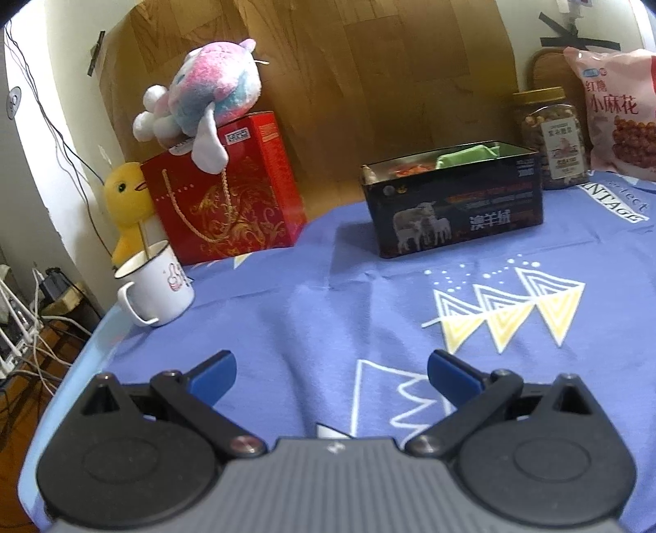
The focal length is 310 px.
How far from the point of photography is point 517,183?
0.27 m

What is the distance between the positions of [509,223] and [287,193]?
12.10 inches

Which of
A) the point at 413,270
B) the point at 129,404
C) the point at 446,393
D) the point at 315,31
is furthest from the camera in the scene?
the point at 315,31

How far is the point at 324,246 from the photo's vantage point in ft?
1.26

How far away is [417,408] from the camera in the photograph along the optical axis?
0.560ft

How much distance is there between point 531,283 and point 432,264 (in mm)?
101

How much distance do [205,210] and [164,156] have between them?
108 millimetres

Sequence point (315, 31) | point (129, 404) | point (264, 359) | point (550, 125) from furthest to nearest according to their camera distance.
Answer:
point (315, 31)
point (550, 125)
point (264, 359)
point (129, 404)

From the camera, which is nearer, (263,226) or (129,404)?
(129,404)

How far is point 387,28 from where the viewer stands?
1.124 ft

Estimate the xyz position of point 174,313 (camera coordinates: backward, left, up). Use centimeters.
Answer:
(-34.8, 20.4, -4.1)

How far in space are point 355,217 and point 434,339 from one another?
0.885ft

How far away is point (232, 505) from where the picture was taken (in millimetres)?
40

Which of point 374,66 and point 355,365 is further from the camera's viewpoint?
point 374,66

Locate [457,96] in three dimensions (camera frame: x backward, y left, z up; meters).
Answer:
(-0.398, -0.196, 0.299)

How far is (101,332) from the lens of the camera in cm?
38.2

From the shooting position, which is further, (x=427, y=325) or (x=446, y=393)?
(x=427, y=325)

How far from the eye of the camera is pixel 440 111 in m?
0.42

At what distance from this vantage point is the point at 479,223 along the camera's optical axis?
0.30 m

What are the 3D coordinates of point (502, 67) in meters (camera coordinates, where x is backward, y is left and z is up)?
(-0.353, -0.273, 0.351)

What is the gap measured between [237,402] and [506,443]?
20.6cm

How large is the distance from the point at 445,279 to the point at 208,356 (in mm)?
234

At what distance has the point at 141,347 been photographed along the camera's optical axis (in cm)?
31.9
